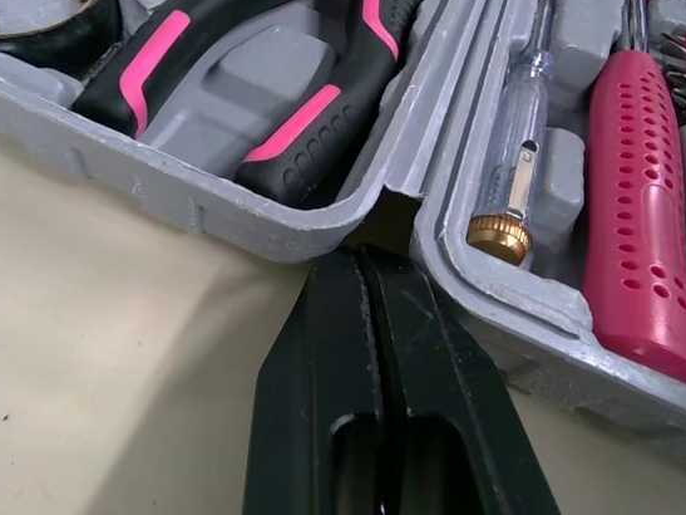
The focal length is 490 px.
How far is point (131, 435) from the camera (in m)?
0.077
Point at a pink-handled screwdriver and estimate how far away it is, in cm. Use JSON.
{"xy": [646, 200], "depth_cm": 10.1}
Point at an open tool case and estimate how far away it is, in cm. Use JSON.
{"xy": [203, 214], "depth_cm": 8.5}
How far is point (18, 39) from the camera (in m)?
0.094
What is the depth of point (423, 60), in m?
0.108
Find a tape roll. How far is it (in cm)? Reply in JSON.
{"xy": [83, 30], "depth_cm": 10.1}
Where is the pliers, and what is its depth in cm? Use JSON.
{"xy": [334, 87], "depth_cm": 9.8}
